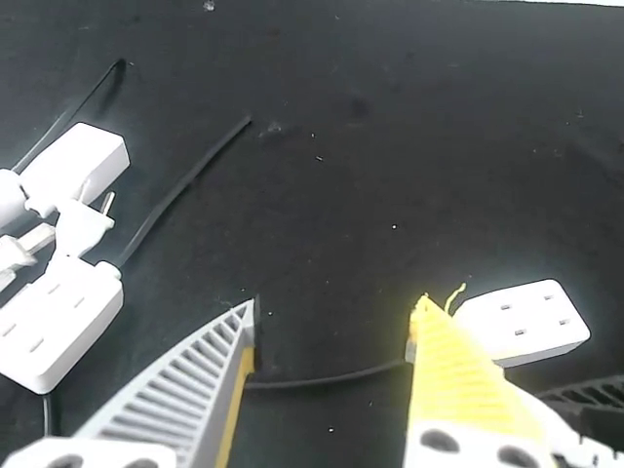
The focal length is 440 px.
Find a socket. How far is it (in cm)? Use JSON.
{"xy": [523, 323], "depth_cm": 18.6}
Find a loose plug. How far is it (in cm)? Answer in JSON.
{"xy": [82, 228], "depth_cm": 20.5}
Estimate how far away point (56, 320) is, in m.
0.17
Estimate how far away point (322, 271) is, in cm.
21.7
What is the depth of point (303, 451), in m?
0.17
